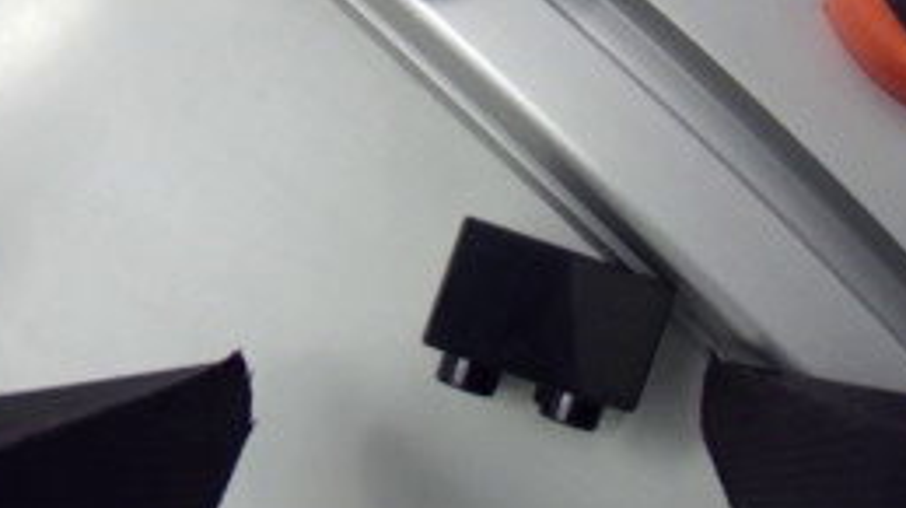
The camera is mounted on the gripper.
Physically, the black brick @ (550,331) is about three centimetres in length.
A grasp on the black brick @ (550,331) requires a jaw opening of about two centimetres.
